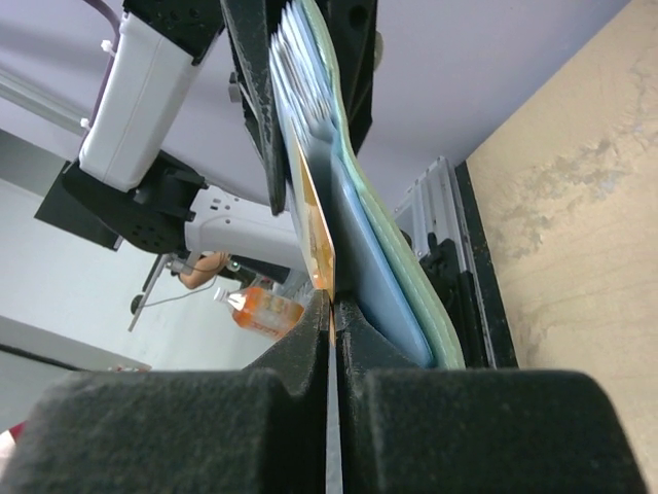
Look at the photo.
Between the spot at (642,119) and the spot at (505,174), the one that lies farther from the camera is the spot at (505,174).
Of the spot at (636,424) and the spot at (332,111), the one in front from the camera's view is the spot at (332,111).
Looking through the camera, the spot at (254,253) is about 458mm away.
